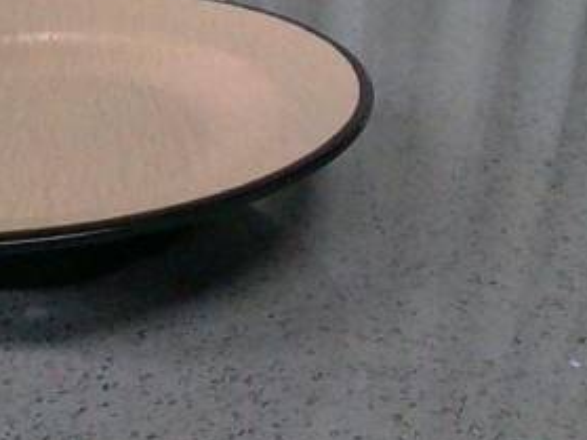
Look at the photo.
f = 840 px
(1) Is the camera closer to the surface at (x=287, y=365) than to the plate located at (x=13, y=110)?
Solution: Yes
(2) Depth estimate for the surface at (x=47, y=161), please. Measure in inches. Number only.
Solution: 11.4
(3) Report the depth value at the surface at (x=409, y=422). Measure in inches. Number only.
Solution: 8.2
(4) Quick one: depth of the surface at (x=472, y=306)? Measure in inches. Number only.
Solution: 10.0
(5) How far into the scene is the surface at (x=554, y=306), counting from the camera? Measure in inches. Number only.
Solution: 10.1
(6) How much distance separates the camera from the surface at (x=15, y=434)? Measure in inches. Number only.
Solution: 7.7
